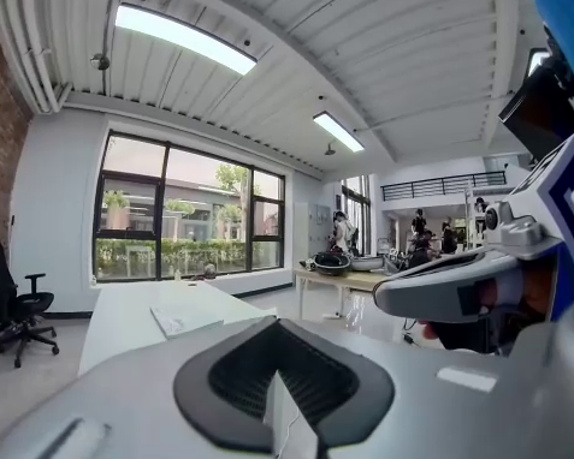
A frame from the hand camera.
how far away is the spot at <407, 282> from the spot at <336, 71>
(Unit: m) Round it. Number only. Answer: 2.4
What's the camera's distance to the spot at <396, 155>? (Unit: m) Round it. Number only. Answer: 3.5
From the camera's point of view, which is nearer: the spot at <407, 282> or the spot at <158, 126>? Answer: spot at <407, 282>
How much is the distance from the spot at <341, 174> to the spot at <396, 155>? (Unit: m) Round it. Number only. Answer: 1.4
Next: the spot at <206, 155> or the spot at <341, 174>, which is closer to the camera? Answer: spot at <206, 155>
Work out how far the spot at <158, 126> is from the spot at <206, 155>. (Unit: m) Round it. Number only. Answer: 1.0
